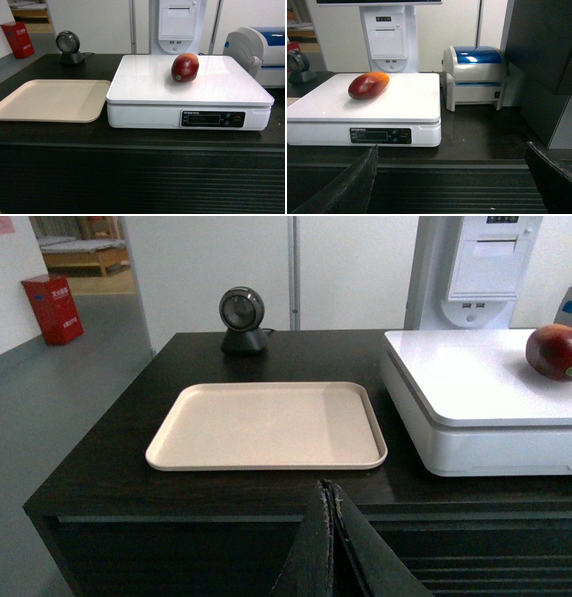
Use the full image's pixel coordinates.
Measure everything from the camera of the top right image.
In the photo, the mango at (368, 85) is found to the left of the gripper.
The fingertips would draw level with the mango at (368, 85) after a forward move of 31 cm.
